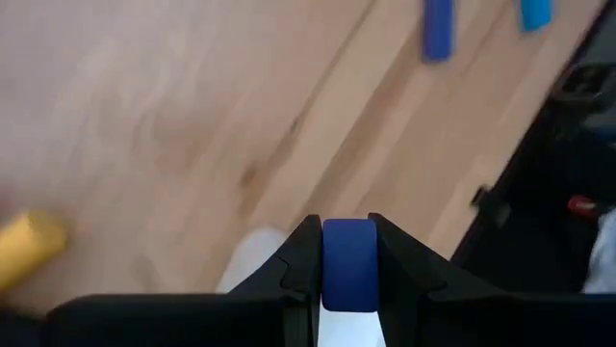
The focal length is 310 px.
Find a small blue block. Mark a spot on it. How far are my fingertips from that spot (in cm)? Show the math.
Where the fingertips would meet: at (339, 231), depth: about 11.0 cm
Small blue block: at (349, 290), depth: about 8.2 cm
Ahead = object depth - fingertip depth = 8.2 - 11.0 = -2.8 cm
Right of the fingertips: about 0.0 cm
Down from the fingertips: about 1.1 cm
Distance = sqrt(ahead^2 + right^2 + down^2) = sqrt((-2.8)^2 + 0.0^2 + 1.1^2) = 3.0 cm
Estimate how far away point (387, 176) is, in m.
0.294
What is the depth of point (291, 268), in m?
0.067
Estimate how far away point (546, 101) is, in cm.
34.9
